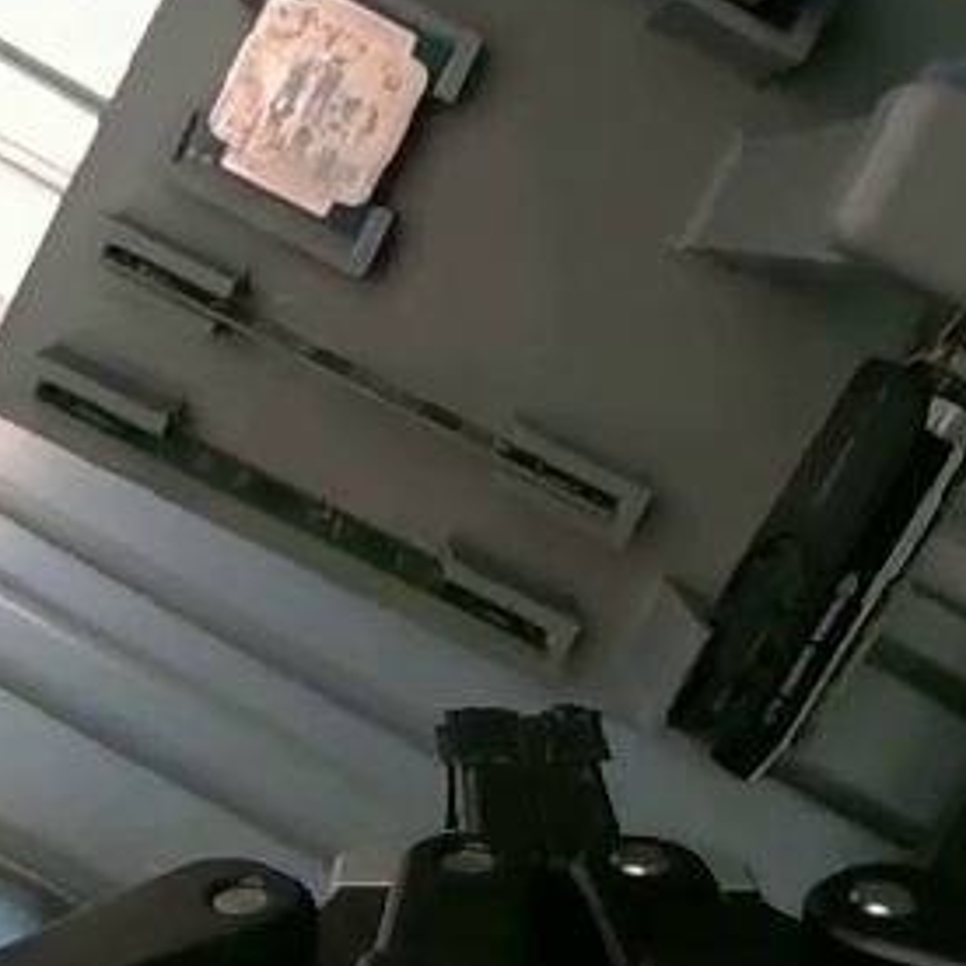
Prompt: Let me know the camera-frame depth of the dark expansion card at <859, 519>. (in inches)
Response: Close to 11.1 inches.

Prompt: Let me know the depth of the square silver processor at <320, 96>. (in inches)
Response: Close to 13.0 inches.

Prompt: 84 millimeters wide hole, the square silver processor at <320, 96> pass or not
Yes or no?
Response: yes

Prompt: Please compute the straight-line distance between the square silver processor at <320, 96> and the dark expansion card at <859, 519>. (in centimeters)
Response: Around 15.5 centimeters, point to point.

